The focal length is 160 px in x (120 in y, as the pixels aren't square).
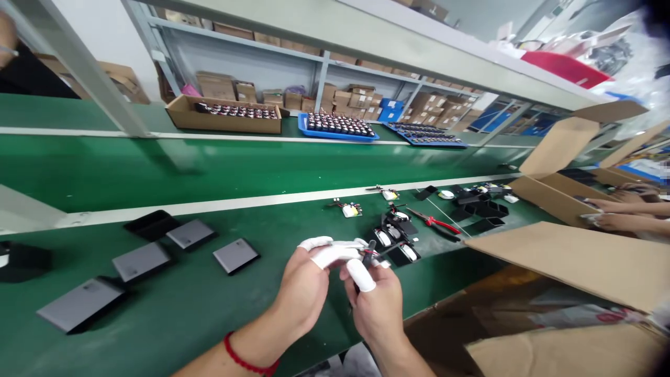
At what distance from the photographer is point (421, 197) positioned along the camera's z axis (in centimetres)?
54.9

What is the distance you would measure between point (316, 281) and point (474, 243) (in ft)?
1.191

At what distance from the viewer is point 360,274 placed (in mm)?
195

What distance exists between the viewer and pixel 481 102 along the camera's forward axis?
414.2 centimetres

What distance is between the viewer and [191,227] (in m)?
0.313

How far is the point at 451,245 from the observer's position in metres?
0.430

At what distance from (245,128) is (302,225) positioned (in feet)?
2.092

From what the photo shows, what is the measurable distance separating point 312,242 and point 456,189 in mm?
667

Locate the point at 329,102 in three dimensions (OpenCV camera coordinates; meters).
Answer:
(-0.043, -1.909, 2.788)

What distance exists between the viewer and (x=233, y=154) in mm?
804

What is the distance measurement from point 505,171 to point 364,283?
1.407 m

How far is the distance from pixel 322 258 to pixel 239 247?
0.194 meters

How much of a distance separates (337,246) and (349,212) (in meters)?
0.228

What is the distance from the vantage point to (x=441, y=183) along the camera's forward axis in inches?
26.29

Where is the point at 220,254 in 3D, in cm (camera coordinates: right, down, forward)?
(-19.3, 15.4, 28.2)

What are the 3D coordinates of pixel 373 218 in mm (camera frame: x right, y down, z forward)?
(114, 115, 455)

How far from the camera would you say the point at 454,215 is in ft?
1.753

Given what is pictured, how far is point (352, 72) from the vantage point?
2640mm
